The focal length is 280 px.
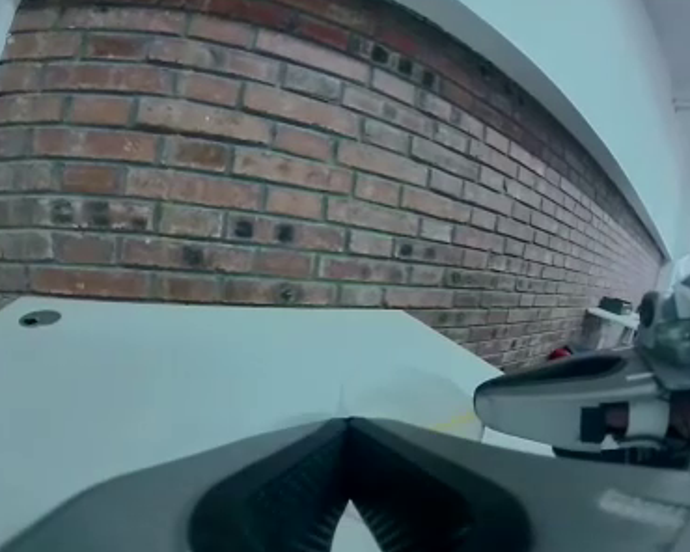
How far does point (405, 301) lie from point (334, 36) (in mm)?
598

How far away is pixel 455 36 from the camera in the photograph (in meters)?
0.516

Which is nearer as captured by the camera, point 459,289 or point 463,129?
point 463,129

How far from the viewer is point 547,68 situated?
53.6 centimetres

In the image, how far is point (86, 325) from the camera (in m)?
0.309

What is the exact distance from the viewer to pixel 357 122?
0.524m

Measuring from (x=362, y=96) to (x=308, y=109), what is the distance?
12.1 centimetres

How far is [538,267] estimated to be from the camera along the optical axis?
0.934 meters

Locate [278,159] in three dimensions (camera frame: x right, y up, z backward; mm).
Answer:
(-117, 210, -478)

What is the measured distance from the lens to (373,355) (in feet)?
1.376

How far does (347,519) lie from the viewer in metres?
0.159

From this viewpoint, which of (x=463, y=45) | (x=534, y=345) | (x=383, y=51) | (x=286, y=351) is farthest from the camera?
(x=534, y=345)

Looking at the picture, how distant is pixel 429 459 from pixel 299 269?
1.607 feet

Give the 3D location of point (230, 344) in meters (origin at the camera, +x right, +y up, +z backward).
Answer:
(-0.159, -0.094, -0.366)

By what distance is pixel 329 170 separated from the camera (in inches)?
20.60

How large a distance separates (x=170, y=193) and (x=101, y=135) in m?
0.153

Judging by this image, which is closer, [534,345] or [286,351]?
[286,351]

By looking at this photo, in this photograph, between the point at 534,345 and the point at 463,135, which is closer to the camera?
the point at 463,135

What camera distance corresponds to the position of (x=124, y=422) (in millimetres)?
186

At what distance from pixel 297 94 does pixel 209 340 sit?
446 millimetres

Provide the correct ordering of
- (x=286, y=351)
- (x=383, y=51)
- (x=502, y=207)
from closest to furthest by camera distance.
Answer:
(x=286, y=351)
(x=383, y=51)
(x=502, y=207)

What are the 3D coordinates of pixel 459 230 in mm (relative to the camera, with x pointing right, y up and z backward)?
(300, 121, -708)

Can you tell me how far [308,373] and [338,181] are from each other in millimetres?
369
